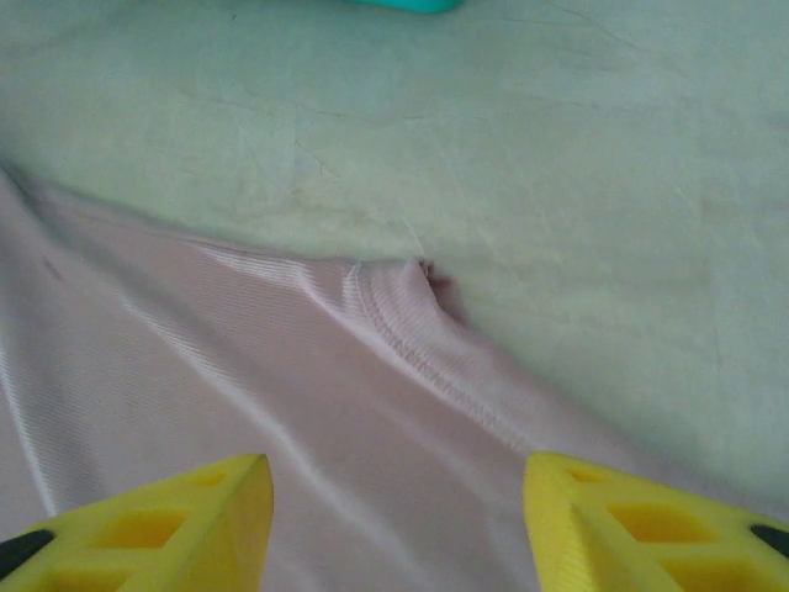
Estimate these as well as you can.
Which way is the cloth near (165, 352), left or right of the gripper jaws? Left.
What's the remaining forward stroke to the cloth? 4.5 in.
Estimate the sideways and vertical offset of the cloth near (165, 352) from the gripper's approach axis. Left by 4.0 in; down by 1.8 in.
